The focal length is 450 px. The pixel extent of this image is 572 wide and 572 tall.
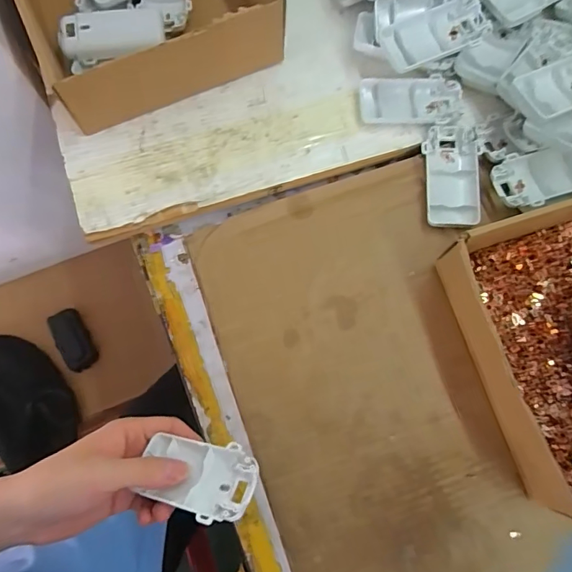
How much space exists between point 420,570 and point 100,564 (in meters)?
0.308

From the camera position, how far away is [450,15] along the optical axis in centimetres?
41.9

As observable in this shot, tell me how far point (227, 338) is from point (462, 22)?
356 mm

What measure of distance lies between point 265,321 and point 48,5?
399 mm

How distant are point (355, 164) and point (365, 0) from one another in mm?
168

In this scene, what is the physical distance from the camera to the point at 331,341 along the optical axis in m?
0.388

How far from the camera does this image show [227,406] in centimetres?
38.1

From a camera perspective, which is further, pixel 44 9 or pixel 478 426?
pixel 44 9

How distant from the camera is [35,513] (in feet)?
0.970

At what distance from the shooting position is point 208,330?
1.306 ft

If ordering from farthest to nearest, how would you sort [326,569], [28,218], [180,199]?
[28,218] > [180,199] > [326,569]

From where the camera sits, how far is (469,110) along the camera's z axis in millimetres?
434

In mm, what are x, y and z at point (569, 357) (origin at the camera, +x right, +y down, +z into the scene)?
(229, 58, 371)

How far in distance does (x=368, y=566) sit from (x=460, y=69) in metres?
0.436

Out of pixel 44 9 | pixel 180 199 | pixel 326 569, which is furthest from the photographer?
pixel 44 9

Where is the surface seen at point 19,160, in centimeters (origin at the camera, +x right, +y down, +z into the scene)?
(-31.1, -14.6, 52.7)

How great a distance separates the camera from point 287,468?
1.190 feet

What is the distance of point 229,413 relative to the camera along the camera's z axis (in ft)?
1.244

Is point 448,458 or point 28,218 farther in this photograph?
point 28,218

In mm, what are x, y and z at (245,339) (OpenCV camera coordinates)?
(-35, 46, 390)

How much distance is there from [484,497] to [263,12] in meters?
0.431

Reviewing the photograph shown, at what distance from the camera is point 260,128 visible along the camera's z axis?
42.4 cm

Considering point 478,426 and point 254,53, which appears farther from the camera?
point 254,53
